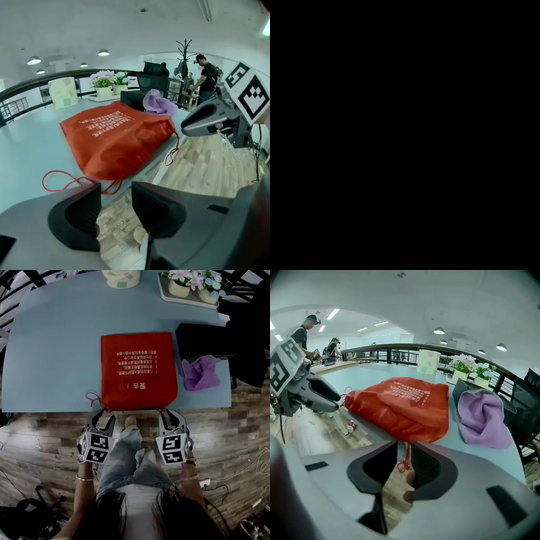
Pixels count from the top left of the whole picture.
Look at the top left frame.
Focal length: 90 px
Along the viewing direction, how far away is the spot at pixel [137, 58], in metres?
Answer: approx. 3.726 m
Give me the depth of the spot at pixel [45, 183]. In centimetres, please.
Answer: approx. 8.7 cm
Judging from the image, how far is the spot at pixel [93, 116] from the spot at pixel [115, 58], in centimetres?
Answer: approx. 550.5 cm
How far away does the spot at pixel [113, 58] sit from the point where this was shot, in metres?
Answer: approx. 3.944 m
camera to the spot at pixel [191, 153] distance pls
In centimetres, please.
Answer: approx. 133.3 cm
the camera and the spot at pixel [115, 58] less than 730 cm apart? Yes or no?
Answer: yes
